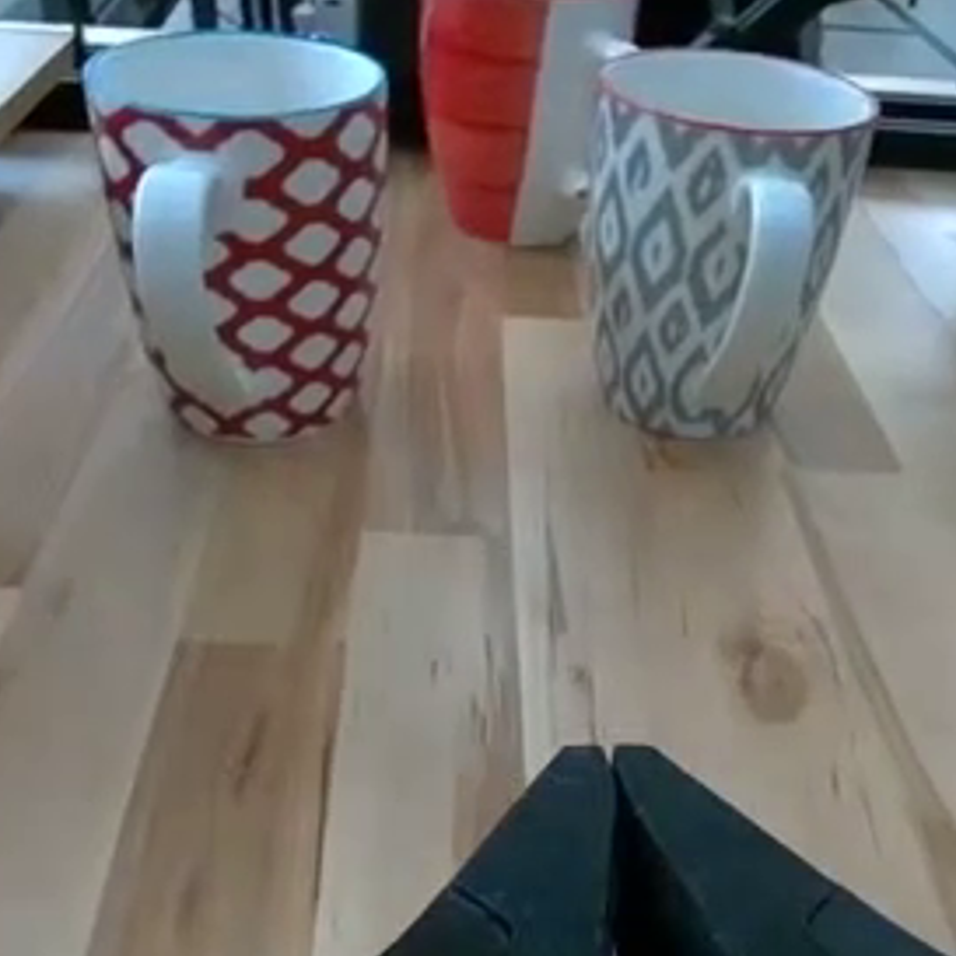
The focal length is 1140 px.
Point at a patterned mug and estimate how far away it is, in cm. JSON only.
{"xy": [737, 131], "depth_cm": 30.8}
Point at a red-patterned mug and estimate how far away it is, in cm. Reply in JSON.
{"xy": [271, 218], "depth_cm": 30.2}
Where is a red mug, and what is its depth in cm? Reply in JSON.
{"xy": [527, 19], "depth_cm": 42.5}
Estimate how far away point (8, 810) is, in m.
0.24
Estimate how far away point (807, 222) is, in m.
0.31
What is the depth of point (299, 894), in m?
0.23
